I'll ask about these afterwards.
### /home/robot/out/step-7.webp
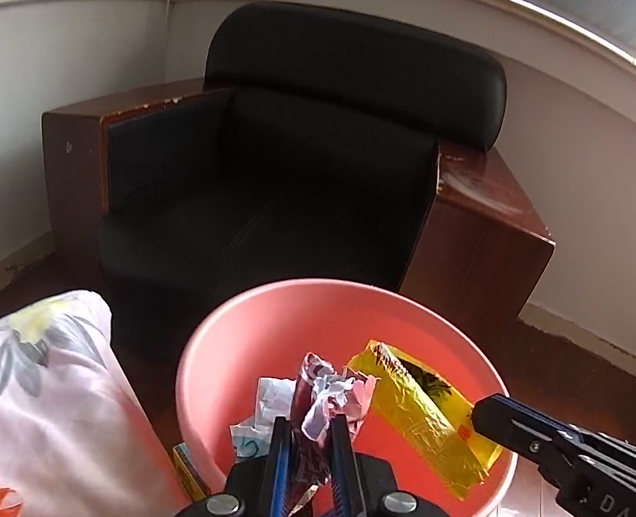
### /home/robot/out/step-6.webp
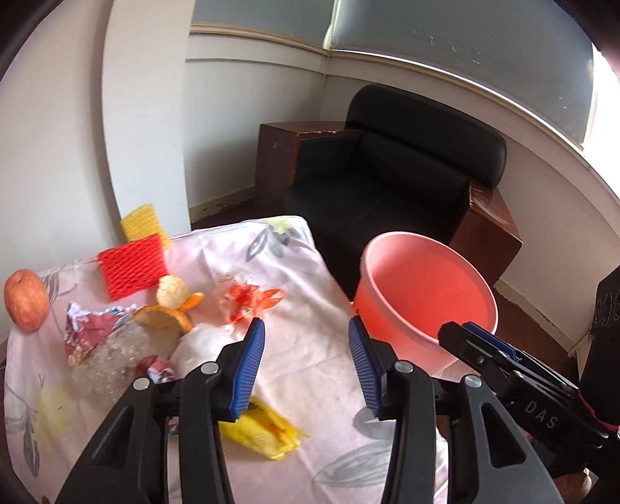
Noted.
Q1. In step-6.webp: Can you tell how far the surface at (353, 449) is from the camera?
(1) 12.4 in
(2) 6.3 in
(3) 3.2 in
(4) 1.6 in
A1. 2

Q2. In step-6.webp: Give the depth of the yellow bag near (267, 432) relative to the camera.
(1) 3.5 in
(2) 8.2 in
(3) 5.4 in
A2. 3

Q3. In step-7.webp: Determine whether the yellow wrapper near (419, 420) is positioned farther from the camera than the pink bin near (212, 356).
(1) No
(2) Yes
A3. 1

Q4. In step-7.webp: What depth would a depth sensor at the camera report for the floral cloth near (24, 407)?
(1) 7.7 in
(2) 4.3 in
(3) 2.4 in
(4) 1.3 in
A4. 1

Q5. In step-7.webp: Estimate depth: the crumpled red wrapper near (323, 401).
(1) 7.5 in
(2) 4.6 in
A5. 2

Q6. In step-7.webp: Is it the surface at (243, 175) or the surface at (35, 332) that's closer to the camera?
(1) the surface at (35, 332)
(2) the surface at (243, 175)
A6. 1

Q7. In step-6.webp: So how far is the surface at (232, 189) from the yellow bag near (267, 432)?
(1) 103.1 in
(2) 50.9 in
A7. 2

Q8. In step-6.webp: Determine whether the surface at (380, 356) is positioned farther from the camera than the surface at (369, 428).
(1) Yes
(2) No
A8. 2

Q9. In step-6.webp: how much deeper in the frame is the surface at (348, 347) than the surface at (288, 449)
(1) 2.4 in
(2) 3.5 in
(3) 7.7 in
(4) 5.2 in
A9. 2

